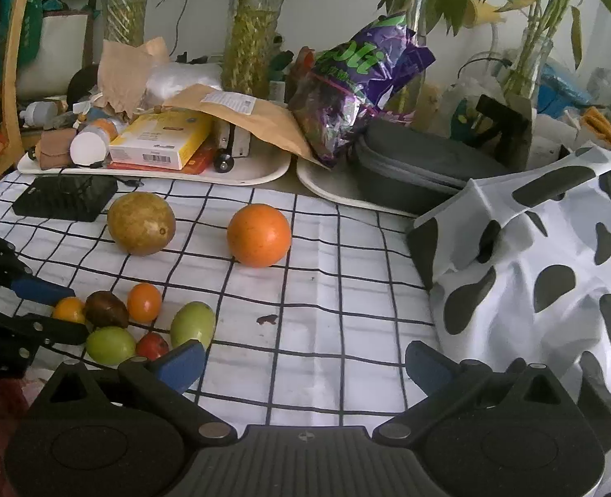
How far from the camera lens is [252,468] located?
4.2 cm

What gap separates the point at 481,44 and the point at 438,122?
600 mm

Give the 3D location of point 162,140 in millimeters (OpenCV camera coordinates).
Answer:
(-172, -133, 329)

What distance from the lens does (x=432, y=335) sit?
0.232 meters

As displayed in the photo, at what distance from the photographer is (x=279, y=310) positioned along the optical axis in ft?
0.749

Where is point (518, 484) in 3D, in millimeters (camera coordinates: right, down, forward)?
(37, 39, 31)

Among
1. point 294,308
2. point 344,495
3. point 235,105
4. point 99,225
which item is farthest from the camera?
point 235,105

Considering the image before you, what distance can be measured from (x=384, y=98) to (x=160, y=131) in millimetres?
283

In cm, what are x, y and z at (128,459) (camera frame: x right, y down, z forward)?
(-3.2, 3.7, 3.8)

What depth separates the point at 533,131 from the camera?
1.010 ft

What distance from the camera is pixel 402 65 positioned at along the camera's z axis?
0.315 metres

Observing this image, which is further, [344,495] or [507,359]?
[507,359]

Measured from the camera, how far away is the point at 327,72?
32.3 cm

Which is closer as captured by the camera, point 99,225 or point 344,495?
point 344,495

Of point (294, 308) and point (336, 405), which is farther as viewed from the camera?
point (294, 308)

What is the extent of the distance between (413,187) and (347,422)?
0.734ft

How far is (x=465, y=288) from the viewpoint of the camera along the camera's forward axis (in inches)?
8.80

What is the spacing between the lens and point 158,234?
22.6cm

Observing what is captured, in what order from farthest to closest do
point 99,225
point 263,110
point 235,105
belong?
point 263,110 > point 235,105 > point 99,225

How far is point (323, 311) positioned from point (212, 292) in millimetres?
87

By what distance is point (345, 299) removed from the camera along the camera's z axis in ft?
0.804

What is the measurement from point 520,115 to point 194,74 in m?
0.481

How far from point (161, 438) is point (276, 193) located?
0.990ft
